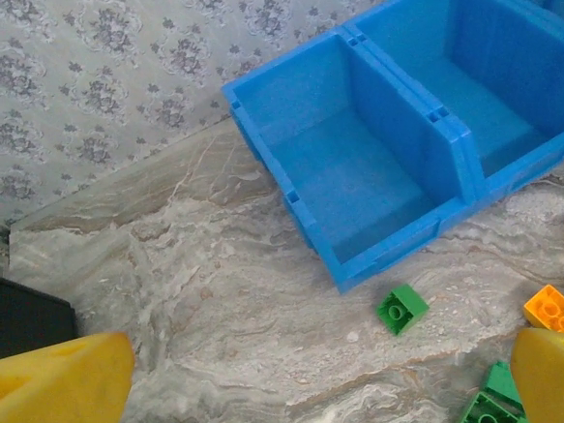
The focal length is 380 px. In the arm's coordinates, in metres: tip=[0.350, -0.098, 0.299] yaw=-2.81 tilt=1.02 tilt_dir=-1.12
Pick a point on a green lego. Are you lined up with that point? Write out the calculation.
Green lego: at (402, 308)
Going straight down, the gripper lands at: (383, 421)
Offset right in the picture ≈ 0.028 m
Offset up in the picture ≈ 0.090 m
Picture right, in the arm's axes = (cos(yaw), sin(yaw)) = (cos(-2.81), sin(-2.81)) = (-0.946, -0.326)
Picture up, in the arm's axes = (-sin(yaw), cos(yaw)) = (0.326, -0.946)
Move = offset right × picture right + offset up × picture up = 0.028 × (-0.946, -0.326) + 0.090 × (0.326, -0.946) = (0.003, -0.094) m
Goal = tip + move = (0.350, -0.098) + (0.003, -0.094) = (0.353, -0.192) m
Distance to move = √(0.003² + (-0.094)²) = 0.094 m
Lined up (within 0.02 m)? 0.094 ≥ 0.02, so no
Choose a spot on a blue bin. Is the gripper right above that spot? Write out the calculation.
Blue bin: at (427, 107)
Going straight down, the gripper lands at: (383, 421)
Offset right in the picture ≈ 0.067 m
Offset up in the picture ≈ 0.239 m
Picture right, in the arm's axes = (cos(yaw), sin(yaw)) = (cos(-2.81), sin(-2.81)) = (-0.946, -0.326)
Picture up, in the arm's axes = (-sin(yaw), cos(yaw)) = (0.326, -0.946)
Move = offset right × picture right + offset up × picture up = 0.067 × (-0.946, -0.326) + 0.239 × (0.326, -0.946) = (0.015, -0.248) m
Goal = tip + move = (0.350, -0.098) + (0.015, -0.248) = (0.365, -0.346) m
Distance to move = √(0.015² + (-0.248)²) = 0.248 m
Lined up (within 0.02 m)? 0.248 ≥ 0.02, so no
